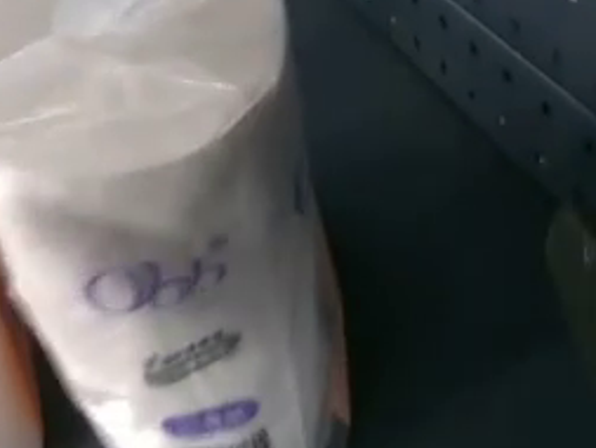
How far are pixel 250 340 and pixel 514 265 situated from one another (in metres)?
0.153

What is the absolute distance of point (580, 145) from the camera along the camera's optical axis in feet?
1.039

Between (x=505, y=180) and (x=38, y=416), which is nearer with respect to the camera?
(x=38, y=416)

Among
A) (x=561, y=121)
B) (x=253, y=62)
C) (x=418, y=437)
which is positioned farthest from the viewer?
(x=561, y=121)

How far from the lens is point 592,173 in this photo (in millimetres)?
315

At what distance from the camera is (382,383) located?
27.1cm

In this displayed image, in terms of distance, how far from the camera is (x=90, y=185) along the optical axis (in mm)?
143

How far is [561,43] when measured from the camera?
1.025ft

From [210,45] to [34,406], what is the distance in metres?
0.152

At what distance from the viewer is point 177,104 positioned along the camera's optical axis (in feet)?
0.490

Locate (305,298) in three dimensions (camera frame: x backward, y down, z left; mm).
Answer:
(-188, 18, -1)

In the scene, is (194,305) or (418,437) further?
(418,437)

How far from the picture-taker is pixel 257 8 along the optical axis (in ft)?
0.536

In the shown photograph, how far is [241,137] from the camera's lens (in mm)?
146

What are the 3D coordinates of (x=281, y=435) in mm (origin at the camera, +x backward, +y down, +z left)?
(-208, 57, 6)

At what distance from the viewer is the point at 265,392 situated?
0.192 metres

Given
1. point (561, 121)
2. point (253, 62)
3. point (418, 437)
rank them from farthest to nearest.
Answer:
point (561, 121) > point (418, 437) > point (253, 62)

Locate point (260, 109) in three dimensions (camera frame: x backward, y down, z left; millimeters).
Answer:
(-147, -21, 8)

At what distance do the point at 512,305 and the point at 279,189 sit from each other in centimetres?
15.3

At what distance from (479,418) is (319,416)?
2.44 inches

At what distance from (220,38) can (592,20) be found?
18.3 centimetres

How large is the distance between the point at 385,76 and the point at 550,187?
0.107m
